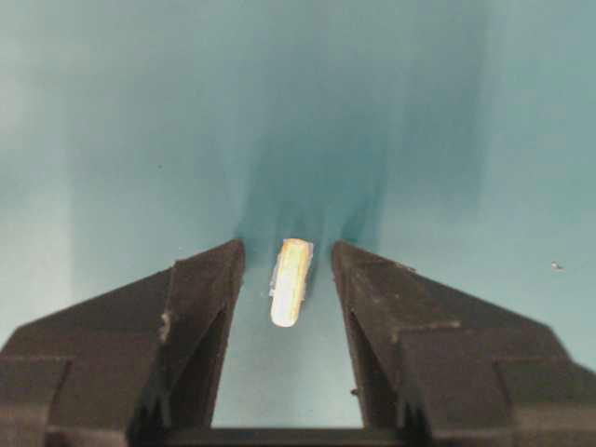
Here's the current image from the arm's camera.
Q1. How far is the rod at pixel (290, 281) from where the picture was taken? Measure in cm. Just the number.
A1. 16.2

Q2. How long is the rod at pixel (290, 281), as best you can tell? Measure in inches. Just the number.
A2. 1.0

